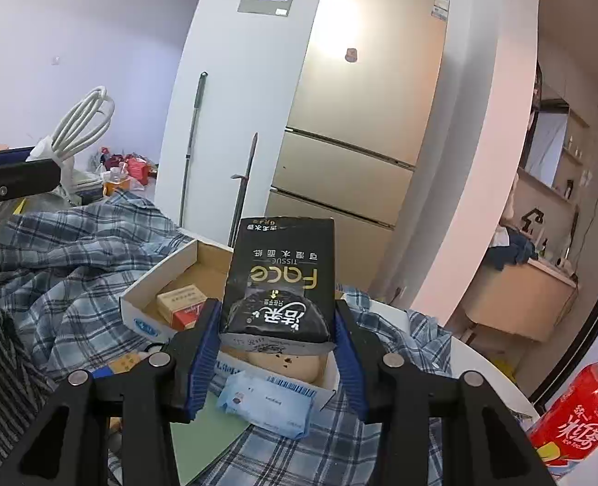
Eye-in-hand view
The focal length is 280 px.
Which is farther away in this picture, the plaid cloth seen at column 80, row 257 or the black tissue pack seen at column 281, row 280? The plaid cloth
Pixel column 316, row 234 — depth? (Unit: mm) 132 mm
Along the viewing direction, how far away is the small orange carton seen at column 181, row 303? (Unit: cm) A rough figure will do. 30 cm
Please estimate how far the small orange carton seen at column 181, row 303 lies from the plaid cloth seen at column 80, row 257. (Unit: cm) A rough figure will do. 16 cm
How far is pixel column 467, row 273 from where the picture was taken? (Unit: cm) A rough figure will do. 115 cm
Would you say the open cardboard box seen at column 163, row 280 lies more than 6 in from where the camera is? Yes
